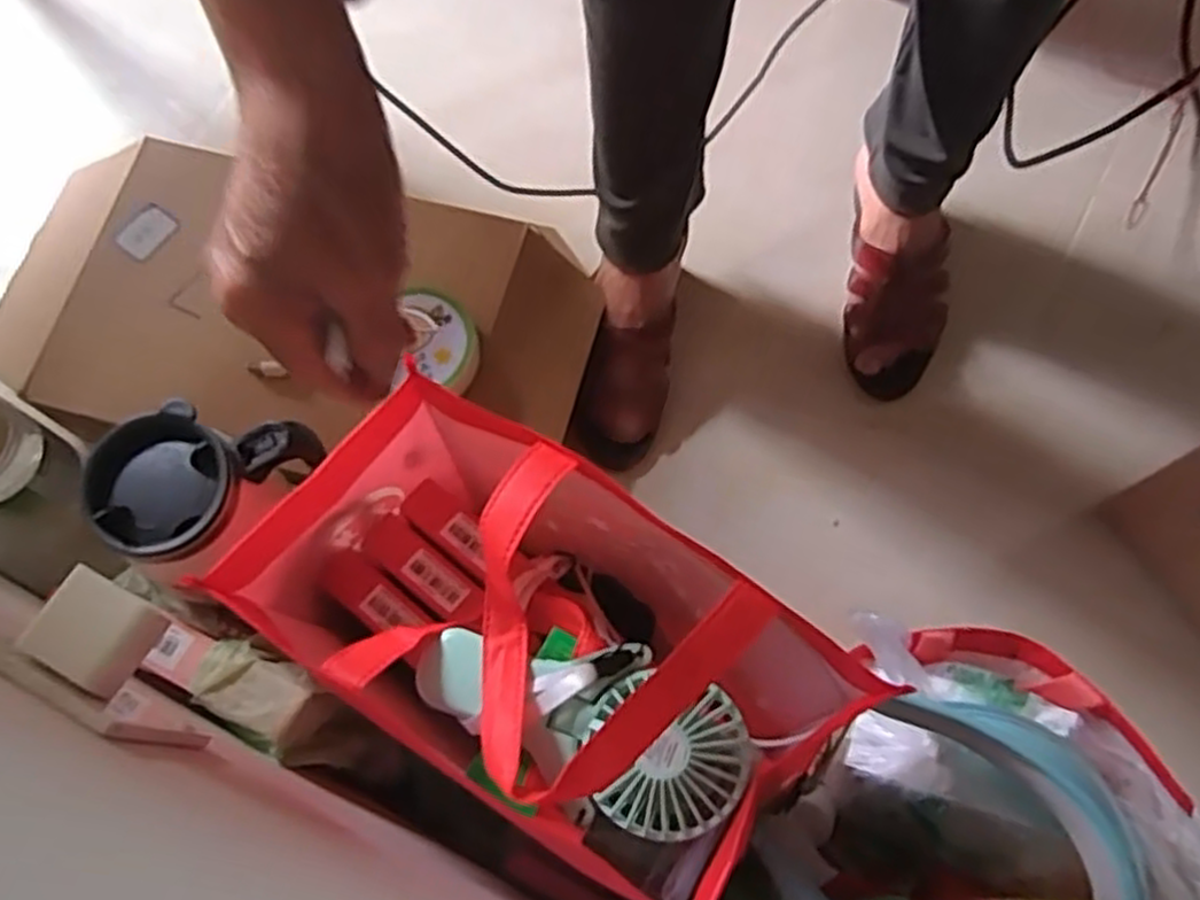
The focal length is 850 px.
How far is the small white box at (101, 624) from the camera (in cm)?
35.2
